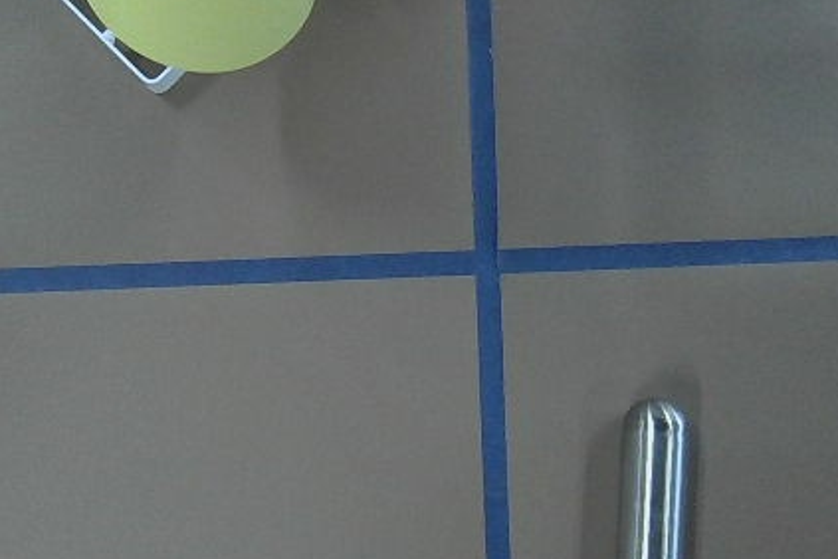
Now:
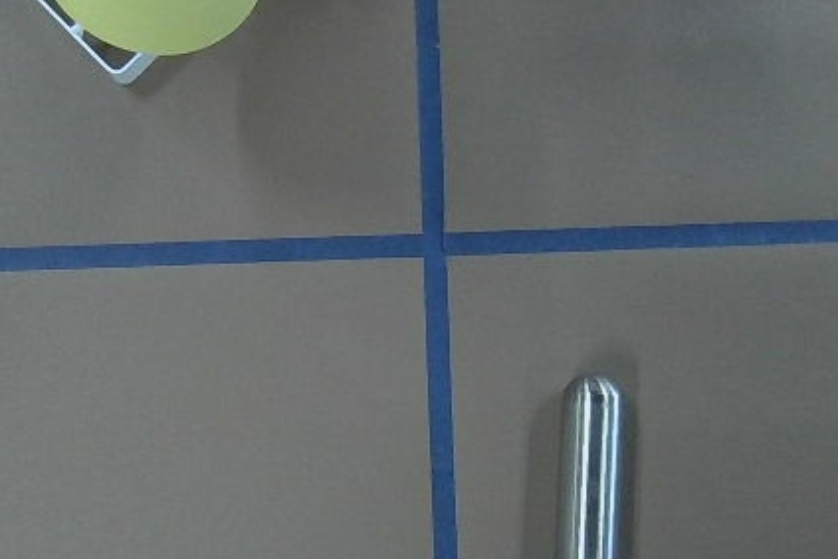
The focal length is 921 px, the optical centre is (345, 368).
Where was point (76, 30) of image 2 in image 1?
[107, 36]
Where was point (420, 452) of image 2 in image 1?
[473, 480]
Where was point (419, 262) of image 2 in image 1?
[470, 280]
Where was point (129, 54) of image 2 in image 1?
[167, 65]
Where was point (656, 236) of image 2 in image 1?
[720, 252]
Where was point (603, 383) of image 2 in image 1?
[666, 409]
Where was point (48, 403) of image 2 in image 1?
[82, 430]
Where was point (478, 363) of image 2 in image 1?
[533, 387]
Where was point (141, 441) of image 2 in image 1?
[180, 469]
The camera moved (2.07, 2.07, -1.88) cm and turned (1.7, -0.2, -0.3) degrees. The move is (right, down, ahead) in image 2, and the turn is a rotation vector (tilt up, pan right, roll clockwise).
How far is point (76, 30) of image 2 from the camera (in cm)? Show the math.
Same point in image 1: (107, 36)
Lens distortion: small
Corrected for the turn = (107, 36) rotated by (-1.7, 0.2, 0.3) degrees = (114, 66)
Parallax in x = 114 - 76 = 38 px
Pixels from centre = 114 - 345 = -231 px
Depth = (focal length · move right - pixels from centre · move ahead) / parallax = (921 · 2.07 - (-231) · (-1.88)) / 38 = (1906.47 - 434.28) / 38 = 1472.19 / 38 = 38.7 cm
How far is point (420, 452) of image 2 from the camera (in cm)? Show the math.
Same point in image 1: (473, 480)
Lens distortion: small
Corrected for the turn = (473, 480) rotated by (-1.7, 0.2, 0.3) degrees = (476, 509)
Parallax in y = 509 - 452 = 57 px
Pixels from centre = 509 - 368 = 141 px
Depth = (focal length · move down - pixels from centre · move ahead) / parallax = (921 · 2.07 - 141 · (-1.88)) / 57 = (1906.47 - (-265.08)) / 57 = 2171.55 / 57 = 38.1 cm
